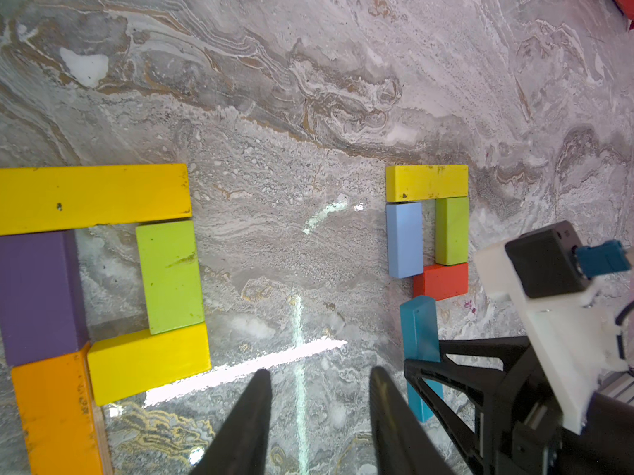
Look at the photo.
end effector centering move for the lime green block @ (165, 241) (meters) = 0.090 left / 0.006 up
hand lateral shift for the red block @ (441, 282) (meters) = 0.114 right
tool tip to the blue block @ (405, 213) (meters) = 0.171
Wrist image vertical direction from the gripper's centerline for the yellow block @ (25, 200) = up
